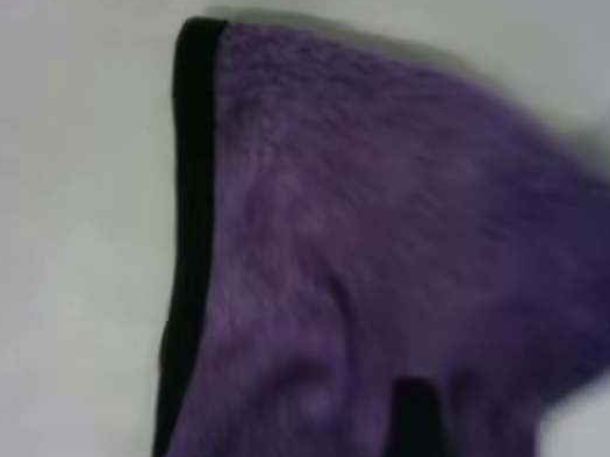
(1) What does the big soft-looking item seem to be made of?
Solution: Fuzzy, plush fabric
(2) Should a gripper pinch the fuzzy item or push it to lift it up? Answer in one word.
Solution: Pinch
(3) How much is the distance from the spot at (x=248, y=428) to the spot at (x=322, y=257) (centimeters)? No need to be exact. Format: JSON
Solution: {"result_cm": 5}
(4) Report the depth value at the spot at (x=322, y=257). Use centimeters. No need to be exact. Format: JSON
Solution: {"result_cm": 15}
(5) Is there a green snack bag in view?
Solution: No, there isn't.
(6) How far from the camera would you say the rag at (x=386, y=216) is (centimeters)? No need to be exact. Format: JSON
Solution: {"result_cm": 15}
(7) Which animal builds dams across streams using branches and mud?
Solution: The beaver
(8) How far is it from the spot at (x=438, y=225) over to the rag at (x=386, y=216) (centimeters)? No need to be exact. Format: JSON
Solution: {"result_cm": 1}
